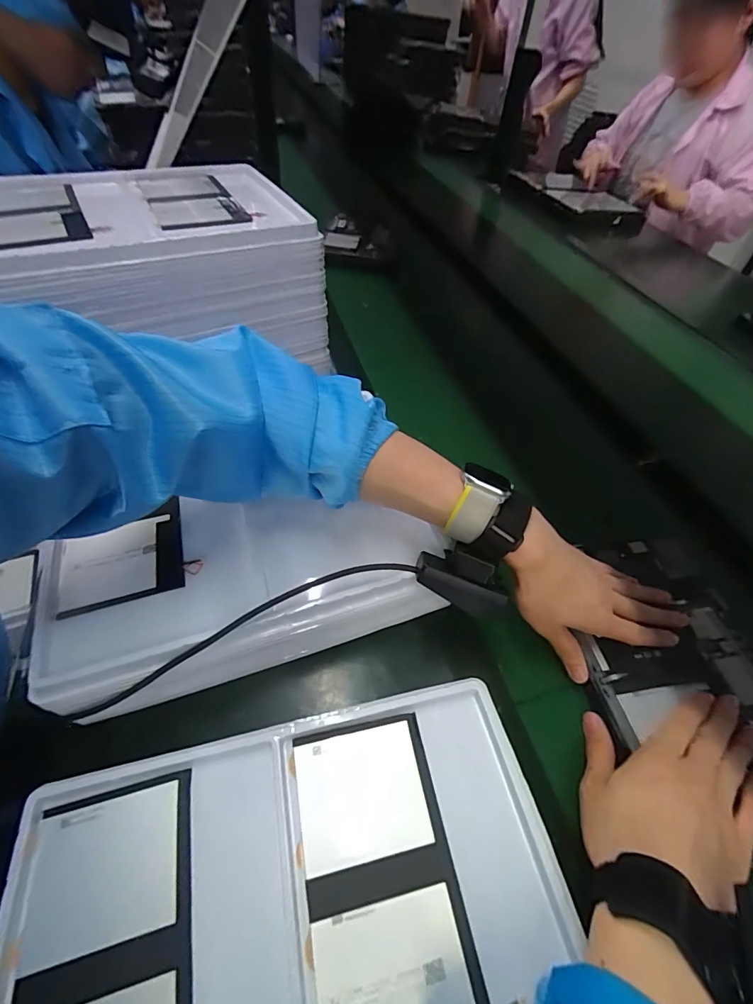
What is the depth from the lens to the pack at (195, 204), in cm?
49.1
